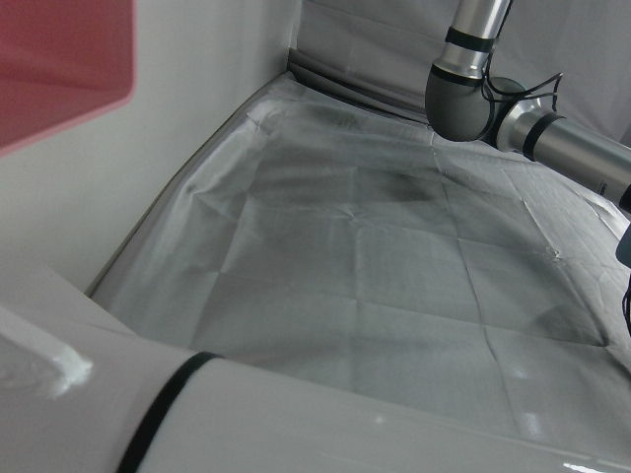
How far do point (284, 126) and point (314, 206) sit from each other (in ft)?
0.92

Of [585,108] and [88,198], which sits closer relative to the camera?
[88,198]

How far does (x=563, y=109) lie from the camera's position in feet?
3.99

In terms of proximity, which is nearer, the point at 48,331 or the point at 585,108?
the point at 48,331

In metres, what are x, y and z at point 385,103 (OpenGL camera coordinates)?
(0.194, 0.373, -1.280)

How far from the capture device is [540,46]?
115.0cm

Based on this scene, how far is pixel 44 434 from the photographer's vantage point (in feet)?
0.54

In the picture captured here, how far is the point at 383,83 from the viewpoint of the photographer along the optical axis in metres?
1.29

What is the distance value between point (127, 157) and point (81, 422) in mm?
399

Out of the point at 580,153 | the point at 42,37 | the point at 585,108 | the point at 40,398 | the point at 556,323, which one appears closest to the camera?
the point at 40,398

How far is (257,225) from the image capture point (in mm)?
695

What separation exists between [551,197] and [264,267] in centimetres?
72.8

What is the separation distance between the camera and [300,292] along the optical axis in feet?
1.97

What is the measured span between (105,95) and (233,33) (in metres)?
0.55

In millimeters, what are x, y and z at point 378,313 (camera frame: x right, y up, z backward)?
(80, -102, -599)

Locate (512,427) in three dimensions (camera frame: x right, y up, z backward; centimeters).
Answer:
(21.3, -20.8, -49.5)

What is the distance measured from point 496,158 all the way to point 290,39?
631 millimetres

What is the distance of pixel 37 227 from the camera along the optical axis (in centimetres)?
38.7

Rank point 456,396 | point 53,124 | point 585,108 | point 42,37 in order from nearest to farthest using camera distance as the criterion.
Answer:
point 53,124
point 42,37
point 456,396
point 585,108

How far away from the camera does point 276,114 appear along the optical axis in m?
1.00

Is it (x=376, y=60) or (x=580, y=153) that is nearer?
(x=580, y=153)

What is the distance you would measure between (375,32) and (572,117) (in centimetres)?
58.0

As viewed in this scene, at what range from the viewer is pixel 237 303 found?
1.834ft
